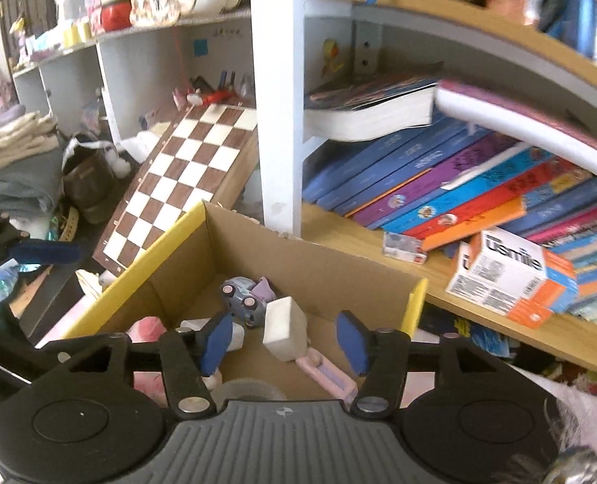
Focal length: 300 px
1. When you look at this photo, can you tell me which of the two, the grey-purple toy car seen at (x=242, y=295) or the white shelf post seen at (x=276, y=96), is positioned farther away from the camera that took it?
the grey-purple toy car
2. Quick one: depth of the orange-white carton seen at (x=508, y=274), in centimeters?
roughly 26.3 cm
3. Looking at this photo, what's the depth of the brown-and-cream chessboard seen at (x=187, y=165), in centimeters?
roughly 35.3 cm
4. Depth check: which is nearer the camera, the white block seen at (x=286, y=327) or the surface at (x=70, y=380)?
the surface at (x=70, y=380)
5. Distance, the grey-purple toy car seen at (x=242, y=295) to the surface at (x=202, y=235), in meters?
roughly 0.079 m
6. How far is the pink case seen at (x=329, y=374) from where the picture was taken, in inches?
roughly 11.0 in
